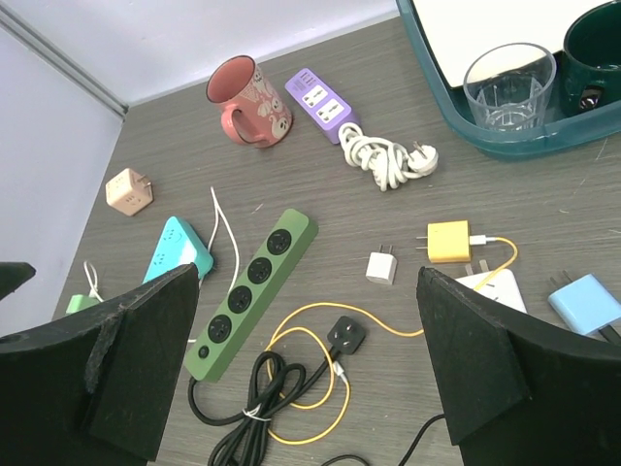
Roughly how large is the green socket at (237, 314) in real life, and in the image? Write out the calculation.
Physical span ≈ 24.6 cm
Endpoints: (194, 378), (305, 216)
Span in pixels = √((305 − 194)² + (378 − 216)²) = 196 px
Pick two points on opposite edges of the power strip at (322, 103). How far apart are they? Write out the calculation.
Physical span ≈ 4.9 cm
Endpoints: (309, 115), (335, 93)
Span in pixels = √((335 − 309)² + (115 − 93)²) = 34 px
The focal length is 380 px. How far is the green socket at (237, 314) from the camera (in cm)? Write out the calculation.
Depth = focal length × physical span ÷ span in pixels = 380 × 24.6 ÷ 196 = 47.7 cm
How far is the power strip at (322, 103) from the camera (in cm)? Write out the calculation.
Depth = focal length × physical span ÷ span in pixels = 380 × 4.9 ÷ 34 = 54.8 cm
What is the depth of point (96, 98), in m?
0.881
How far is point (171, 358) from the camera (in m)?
0.125
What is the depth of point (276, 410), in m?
0.419
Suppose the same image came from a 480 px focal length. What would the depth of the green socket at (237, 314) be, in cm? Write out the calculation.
Depth = focal length × physical span ÷ span in pixels = 480 × 24.6 ÷ 196 = 60.2 cm
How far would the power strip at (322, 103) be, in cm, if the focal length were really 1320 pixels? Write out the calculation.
Depth = focal length × physical span ÷ span in pixels = 1320 × 4.9 ÷ 34 = 190.2 cm
